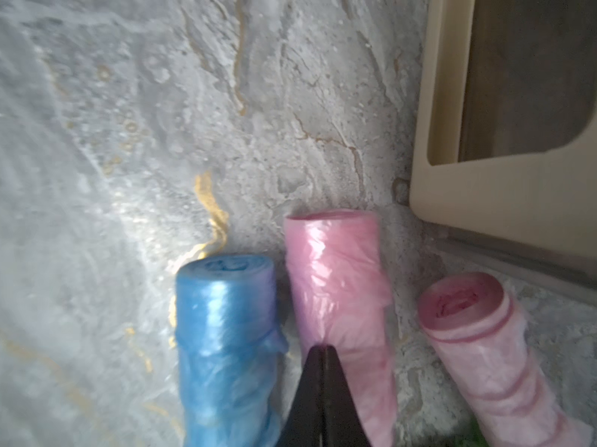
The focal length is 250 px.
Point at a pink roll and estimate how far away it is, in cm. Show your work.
Position in the image: (341, 295)
Edges: (300, 338), (384, 324)
Size in the image = sqrt((384 - 300)^2 + (338 - 324)^2) = 85 px
Actual size ≈ 3.4 cm
Distance = focal length * actual size / size in the image = 250 * 3.4 / 85 = 10.0 cm
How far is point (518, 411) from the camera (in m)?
0.115
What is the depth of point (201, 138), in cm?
10.6
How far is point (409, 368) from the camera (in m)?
0.138
